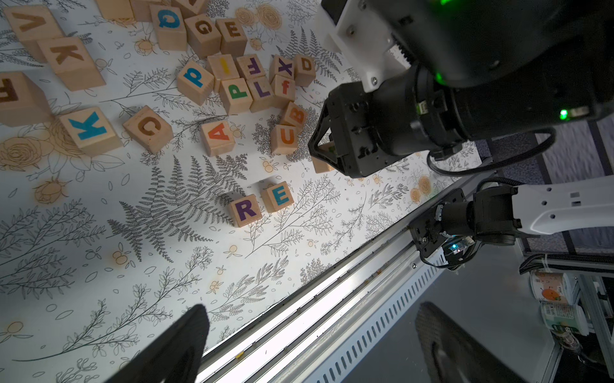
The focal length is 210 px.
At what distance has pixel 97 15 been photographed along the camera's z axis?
0.772 ft

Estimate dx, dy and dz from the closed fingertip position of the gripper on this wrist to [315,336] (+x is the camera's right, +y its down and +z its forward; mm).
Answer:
(8, 141, 206)

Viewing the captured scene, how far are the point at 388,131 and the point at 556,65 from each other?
0.279 feet

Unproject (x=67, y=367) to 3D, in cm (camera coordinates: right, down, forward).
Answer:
(-21.3, 14.6, 18.9)

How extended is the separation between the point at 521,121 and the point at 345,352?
0.34 m

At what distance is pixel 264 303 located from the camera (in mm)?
274

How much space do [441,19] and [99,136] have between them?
0.885ft

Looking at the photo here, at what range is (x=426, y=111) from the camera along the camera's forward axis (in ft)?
0.43

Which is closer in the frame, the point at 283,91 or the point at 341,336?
the point at 283,91

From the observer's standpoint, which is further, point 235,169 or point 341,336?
point 341,336

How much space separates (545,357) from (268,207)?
2.852 ft

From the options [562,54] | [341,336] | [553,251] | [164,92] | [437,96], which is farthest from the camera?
[553,251]

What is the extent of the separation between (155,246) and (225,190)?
0.09 metres

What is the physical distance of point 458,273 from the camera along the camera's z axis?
467 millimetres

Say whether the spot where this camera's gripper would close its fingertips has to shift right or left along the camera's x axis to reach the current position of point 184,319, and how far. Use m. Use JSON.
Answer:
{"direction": "left", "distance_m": 0.049}

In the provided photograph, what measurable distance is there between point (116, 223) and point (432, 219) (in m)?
0.50

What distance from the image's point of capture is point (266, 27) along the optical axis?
33.3cm

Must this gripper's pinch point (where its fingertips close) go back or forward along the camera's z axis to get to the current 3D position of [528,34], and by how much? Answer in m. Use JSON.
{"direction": "back", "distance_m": 0.030}

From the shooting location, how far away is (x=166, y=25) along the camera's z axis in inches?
9.40

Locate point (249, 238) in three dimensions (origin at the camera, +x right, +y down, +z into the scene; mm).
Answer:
(-77, 59, 277)

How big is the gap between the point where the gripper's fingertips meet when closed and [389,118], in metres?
0.13

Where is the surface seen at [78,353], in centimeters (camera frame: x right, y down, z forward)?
(-20.8, 13.8, 19.3)

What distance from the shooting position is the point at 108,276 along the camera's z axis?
0.687ft

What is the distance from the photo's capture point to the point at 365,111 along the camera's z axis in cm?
16.3

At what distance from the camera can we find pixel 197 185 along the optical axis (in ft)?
0.84

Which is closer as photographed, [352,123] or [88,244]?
[352,123]

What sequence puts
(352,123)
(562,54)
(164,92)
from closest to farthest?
(562,54)
(352,123)
(164,92)
